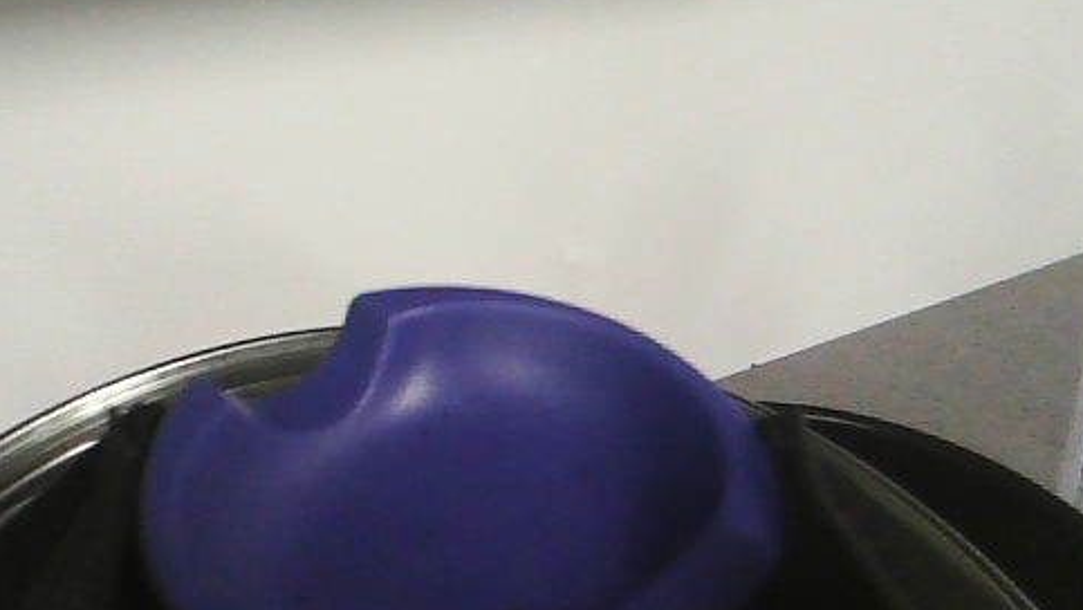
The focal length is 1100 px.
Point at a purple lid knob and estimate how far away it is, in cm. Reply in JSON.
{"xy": [485, 534], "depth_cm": 10.0}
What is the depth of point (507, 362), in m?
0.114
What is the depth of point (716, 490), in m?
0.099
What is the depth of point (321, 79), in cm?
45.9
